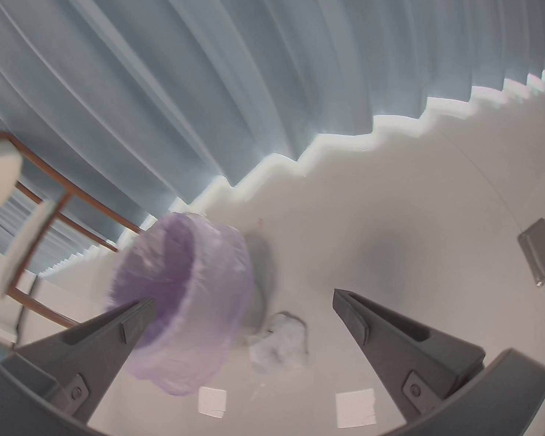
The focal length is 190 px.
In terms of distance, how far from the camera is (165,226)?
310mm

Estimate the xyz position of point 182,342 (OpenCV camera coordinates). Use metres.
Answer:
(-0.099, 0.147, 0.184)

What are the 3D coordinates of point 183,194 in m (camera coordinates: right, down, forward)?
(-0.332, -0.085, 0.665)

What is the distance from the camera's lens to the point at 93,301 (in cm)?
68.7

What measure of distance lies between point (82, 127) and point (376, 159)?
0.956 meters

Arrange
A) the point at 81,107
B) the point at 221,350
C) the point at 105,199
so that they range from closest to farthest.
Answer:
the point at 221,350 → the point at 81,107 → the point at 105,199

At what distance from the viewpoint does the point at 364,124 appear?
49.8cm

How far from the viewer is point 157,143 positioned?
516 millimetres

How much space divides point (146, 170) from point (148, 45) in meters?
0.467

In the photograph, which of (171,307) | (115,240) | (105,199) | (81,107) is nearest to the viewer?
(171,307)

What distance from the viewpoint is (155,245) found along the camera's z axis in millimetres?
322

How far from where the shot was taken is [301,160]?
650 mm

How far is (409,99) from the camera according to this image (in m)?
0.446

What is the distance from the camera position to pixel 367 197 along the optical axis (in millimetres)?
471

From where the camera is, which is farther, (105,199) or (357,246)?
(105,199)

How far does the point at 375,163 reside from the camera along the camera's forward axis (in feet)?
1.690

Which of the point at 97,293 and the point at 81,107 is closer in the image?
the point at 81,107

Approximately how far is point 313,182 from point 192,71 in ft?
1.515

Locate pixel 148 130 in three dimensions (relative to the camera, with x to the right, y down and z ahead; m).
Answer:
(-0.381, -0.270, 0.479)

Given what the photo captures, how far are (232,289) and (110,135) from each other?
682 millimetres

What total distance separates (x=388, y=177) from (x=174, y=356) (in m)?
0.583

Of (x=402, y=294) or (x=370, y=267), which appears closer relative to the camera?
(x=402, y=294)

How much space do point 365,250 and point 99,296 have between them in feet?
3.814
